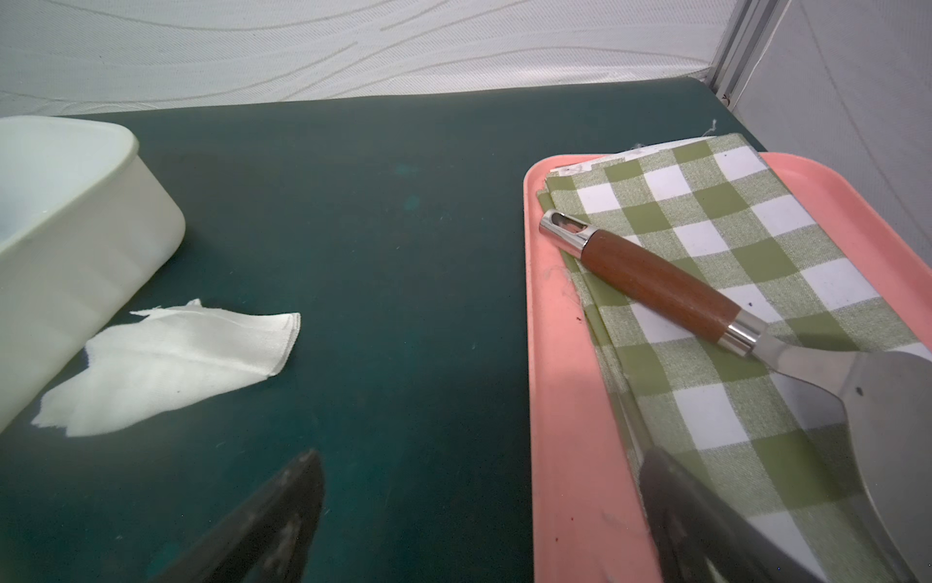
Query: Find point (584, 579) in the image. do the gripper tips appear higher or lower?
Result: Higher
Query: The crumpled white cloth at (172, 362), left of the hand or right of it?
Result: Left
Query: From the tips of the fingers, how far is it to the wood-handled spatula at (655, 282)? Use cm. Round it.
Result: Approximately 14 cm
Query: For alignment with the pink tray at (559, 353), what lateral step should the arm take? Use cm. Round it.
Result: 4 cm to the right
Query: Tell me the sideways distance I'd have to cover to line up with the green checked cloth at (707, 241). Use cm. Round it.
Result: 15 cm to the right
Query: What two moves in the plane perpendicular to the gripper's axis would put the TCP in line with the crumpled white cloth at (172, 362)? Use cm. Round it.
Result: 16 cm to the left / 2 cm down
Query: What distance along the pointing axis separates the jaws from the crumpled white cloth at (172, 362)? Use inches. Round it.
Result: Approximately 3 in
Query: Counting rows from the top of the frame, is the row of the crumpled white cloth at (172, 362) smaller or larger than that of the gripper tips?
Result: Smaller
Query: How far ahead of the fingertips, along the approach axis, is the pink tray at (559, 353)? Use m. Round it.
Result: Approximately 0.08 m
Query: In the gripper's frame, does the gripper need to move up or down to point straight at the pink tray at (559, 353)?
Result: Down
